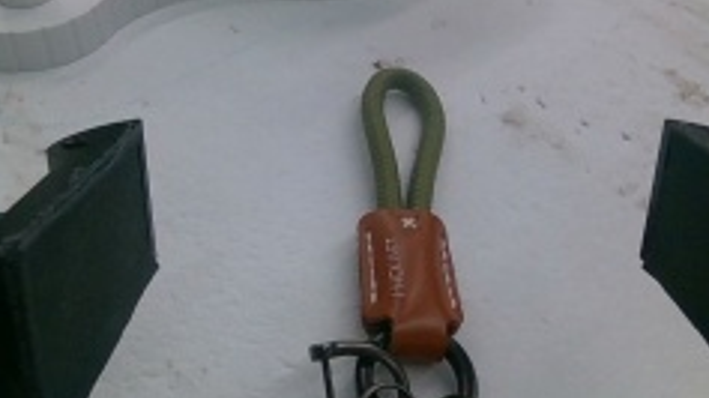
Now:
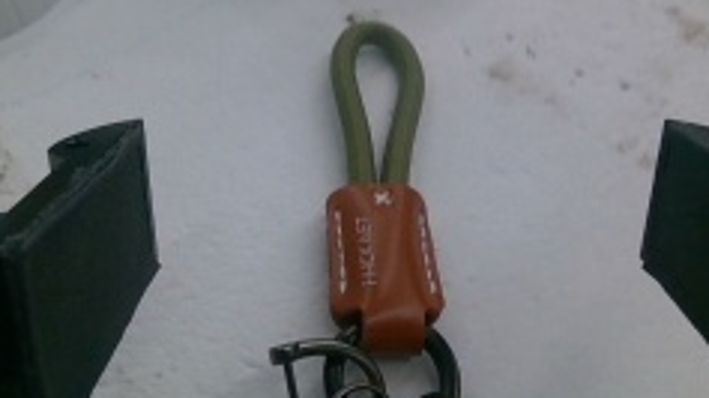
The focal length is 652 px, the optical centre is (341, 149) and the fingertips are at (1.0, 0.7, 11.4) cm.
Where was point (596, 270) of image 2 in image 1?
[598, 297]
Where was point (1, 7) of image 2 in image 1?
[64, 38]
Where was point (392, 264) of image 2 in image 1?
[418, 280]
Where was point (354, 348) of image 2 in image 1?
[384, 351]
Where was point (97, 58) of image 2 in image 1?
[147, 88]
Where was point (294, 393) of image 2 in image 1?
[330, 388]
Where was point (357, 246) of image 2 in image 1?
[387, 263]
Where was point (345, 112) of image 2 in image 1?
[374, 146]
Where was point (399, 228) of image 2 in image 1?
[424, 249]
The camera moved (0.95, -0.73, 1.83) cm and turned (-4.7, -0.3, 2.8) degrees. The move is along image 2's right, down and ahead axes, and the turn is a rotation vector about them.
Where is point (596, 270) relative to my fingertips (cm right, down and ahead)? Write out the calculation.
Match in image 1: (598, 297)
Lens distortion: small
With the camera's turn undone = (598, 297) rotated by (4.7, 0.3, -2.8) degrees = (604, 229)
Parallax in y = 229 - 270 = -41 px
Pixels from centre = 229 - 149 = 80 px
Depth = (focal length * move down - pixels from centre * move ahead) / parallax = (652 * (-0.73) - 80 * 1.83) / (-41) = (-475.96 - 146.4) / (-41) = -622.36 / (-41) = 15.2 cm
Right of the camera = (x - centre x) * depth / focal length = (596 - 341) * 15.2 / 652 = 5.9 cm
Down from the camera = (y - centre y) * depth / focal length = (270 - 149) * 15.2 / 652 = 2.8 cm
Offset = (right, down, depth) - fingertips = (5.9, 2.8, 15.2) - (1.0, 0.7, 11.4) = (4.9, 2.1, 3.8) cm
Is that point where the fingertips would close? no
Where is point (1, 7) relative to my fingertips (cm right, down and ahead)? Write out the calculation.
Match in image 1: (64, 38)
Lens distortion: small
With the camera's turn undone = (64, 38) rotated by (4.7, 0.3, -2.8) degrees = (57, -4)
Parallax in x = 57 - 1 = 56 px
Pixels from centre = 57 - 341 = -284 px
Depth = (focal length * move right - pixels from centre * move ahead) / parallax = (652 * 0.95 - (-284) * 1.83) / 56 = (619.4 - (-519.72)) / 56 = 1139.12 / 56 = 20.3 cm
Right of the camera = (x - centre x) * depth / focal length = (1 - 341) * 20.3 / 652 = -10.6 cm
Down from the camera = (y - centre y) * depth / focal length = (7 - 149) * 20.3 / 652 = -4.4 cm
Offset = (right, down, depth) - fingertips = (-10.6, -4.4, 20.3) - (1.0, 0.7, 11.4) = (-11.6, -5.1, 8.9) cm
Is that point where the fingertips would close? no
